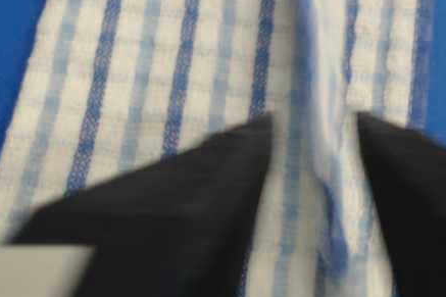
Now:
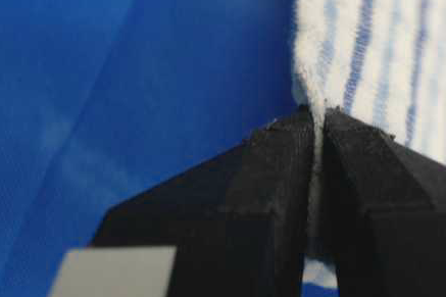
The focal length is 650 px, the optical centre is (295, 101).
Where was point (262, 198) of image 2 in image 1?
on the gripper
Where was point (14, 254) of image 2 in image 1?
out of view
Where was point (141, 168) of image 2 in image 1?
out of view
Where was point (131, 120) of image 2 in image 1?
out of view
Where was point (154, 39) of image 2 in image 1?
out of view
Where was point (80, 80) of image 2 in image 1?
out of view
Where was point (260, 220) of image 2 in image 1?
on the gripper
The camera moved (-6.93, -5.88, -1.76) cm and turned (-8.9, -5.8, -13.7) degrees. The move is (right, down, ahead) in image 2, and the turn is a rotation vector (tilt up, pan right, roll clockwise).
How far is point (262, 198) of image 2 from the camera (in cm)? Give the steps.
Match in image 1: it moves with the camera, so can't triangulate
Estimated depth ≈ 8.7 cm
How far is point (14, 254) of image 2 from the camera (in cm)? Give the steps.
Match in image 1: out of view, so can't triangulate
Estimated depth ≈ 22.5 cm
